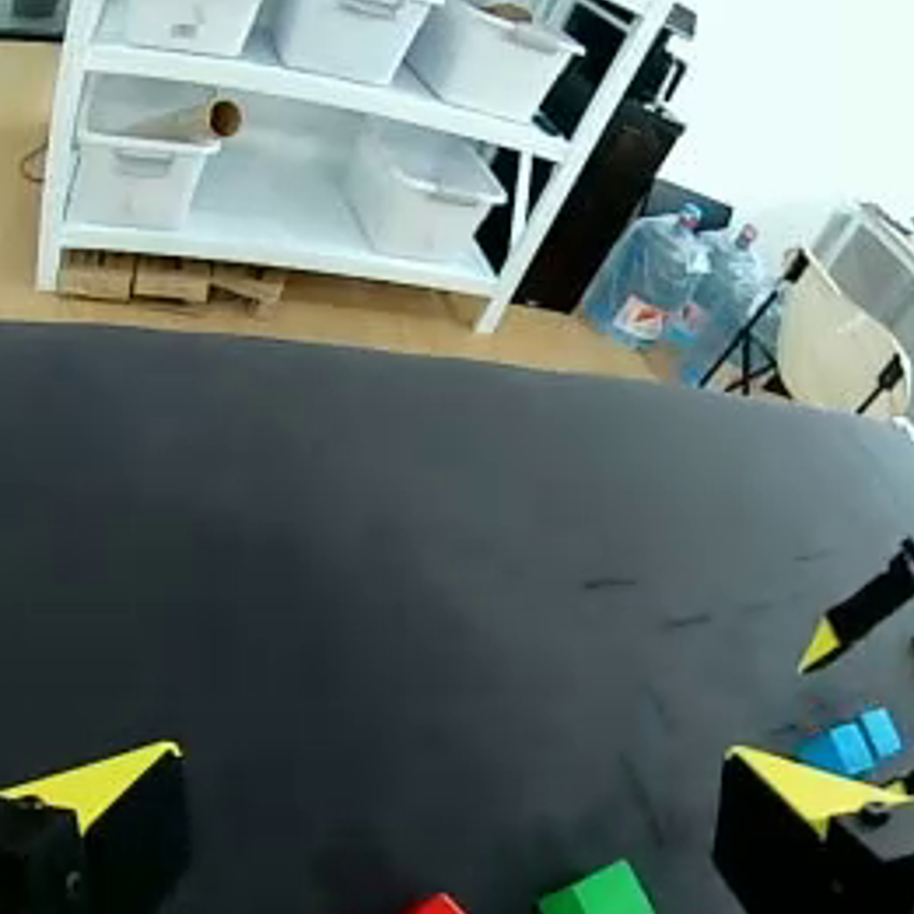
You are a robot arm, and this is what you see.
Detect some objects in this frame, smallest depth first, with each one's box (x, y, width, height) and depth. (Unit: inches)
blue cube: [802, 725, 70, 52], 13.9 in
white metal shelf: [88, 0, 483, 161], 46.3 in
white plastic bin: [70, 126, 151, 102], 50.7 in
beige chair: [704, 249, 206, 168], 59.8 in
white plastic bin: [347, 123, 161, 136], 60.3 in
white metal shelf: [60, 140, 437, 154], 61.8 in
large plastic water bottle: [581, 203, 126, 147], 79.1 in

